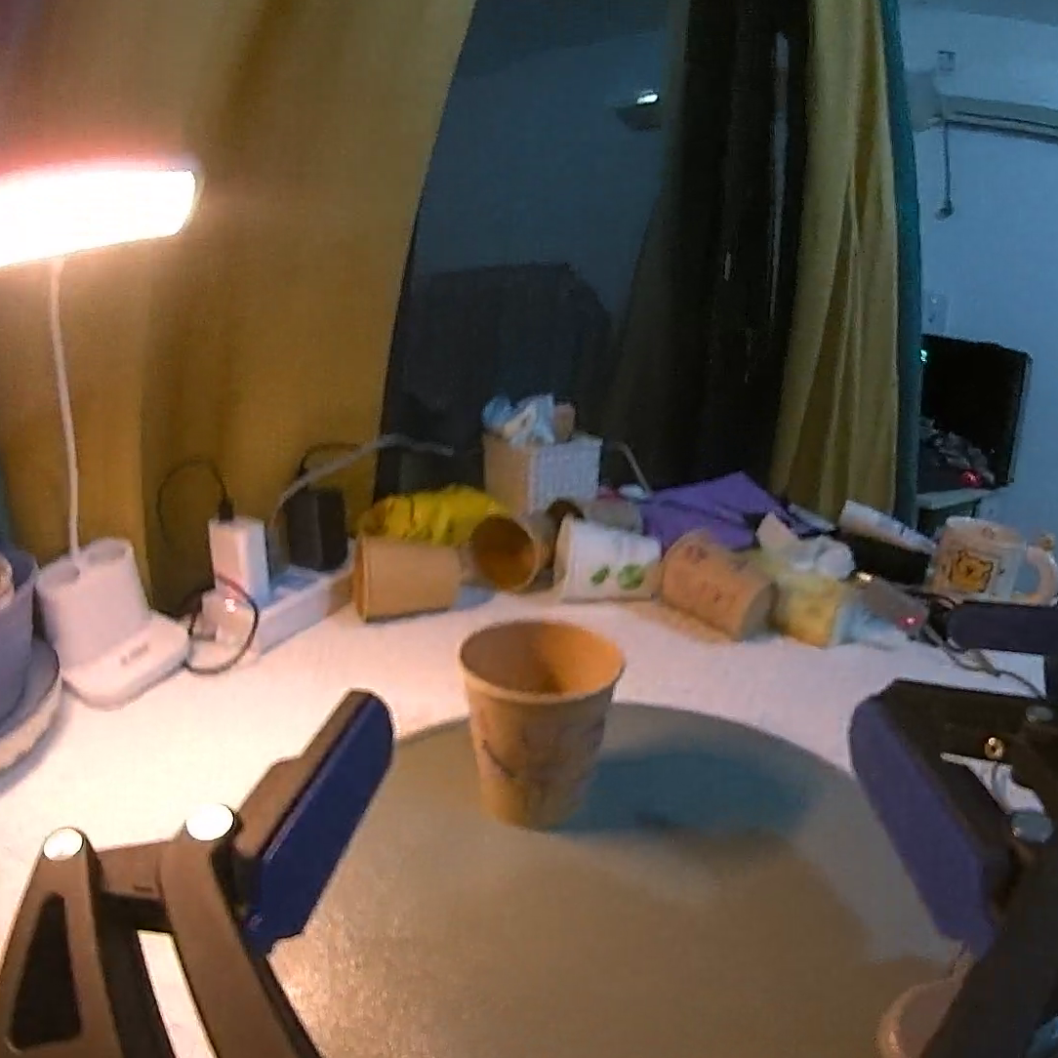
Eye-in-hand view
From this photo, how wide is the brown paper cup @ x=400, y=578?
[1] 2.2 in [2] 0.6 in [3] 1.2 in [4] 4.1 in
[1] 2.2 in
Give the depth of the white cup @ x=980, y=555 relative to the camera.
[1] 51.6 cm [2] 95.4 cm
[1] 51.6 cm
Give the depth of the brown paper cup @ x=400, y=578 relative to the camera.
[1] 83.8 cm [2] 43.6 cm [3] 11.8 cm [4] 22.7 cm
[2] 43.6 cm
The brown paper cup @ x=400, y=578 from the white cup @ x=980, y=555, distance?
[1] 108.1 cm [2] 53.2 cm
[2] 53.2 cm
